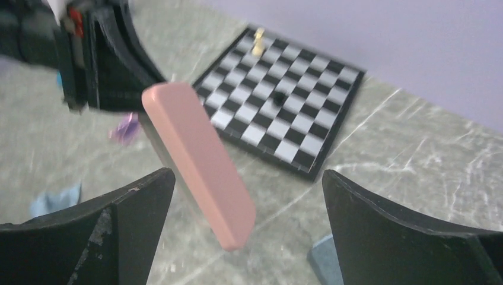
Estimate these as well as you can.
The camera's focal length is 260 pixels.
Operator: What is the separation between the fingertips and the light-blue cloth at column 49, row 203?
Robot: 41.7 centimetres.
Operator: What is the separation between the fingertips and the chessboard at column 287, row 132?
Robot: 36.1 centimetres.
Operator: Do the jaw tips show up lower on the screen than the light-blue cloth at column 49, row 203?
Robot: No.
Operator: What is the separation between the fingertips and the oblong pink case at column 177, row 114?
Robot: 10.1 centimetres.
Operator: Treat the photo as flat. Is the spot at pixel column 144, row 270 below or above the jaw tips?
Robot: Below.
